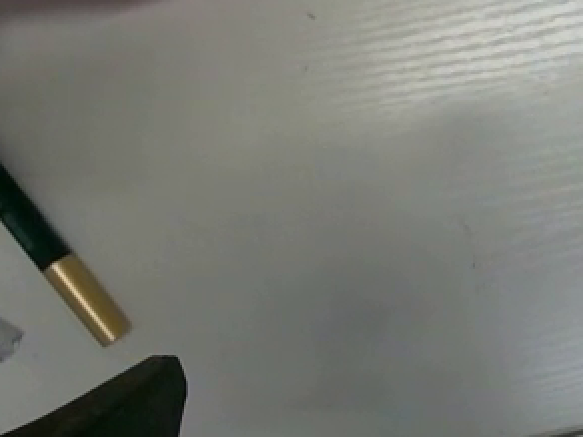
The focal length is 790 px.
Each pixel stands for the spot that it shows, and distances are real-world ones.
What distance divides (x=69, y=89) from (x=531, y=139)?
18.4 centimetres

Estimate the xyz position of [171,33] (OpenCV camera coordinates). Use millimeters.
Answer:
(-46, -72, 322)

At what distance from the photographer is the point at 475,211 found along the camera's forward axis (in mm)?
309

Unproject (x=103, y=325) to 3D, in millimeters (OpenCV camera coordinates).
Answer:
(-75, 44, 335)

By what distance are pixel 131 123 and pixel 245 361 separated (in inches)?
4.23

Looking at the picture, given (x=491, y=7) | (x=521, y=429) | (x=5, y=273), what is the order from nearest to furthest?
(x=491, y=7) < (x=521, y=429) < (x=5, y=273)

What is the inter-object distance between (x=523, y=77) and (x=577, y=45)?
2.4cm

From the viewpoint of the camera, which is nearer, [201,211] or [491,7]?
[491,7]

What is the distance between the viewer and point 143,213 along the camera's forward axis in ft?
1.100

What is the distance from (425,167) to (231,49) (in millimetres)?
89

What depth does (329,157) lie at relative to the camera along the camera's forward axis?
317 millimetres

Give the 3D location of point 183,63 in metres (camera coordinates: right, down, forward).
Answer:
(-0.041, -0.061, 0.323)

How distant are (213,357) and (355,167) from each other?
0.330 ft

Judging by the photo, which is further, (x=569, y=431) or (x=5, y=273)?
(x=5, y=273)

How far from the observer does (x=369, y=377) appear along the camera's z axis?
0.327 metres

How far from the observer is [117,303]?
0.343 metres

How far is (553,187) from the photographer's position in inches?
11.86

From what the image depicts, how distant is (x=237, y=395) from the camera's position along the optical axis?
1.114ft

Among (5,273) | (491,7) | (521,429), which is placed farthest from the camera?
(5,273)

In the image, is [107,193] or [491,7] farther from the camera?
[107,193]

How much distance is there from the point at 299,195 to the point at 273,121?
0.101ft

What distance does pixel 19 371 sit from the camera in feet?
1.169

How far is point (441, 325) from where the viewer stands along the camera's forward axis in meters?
0.318
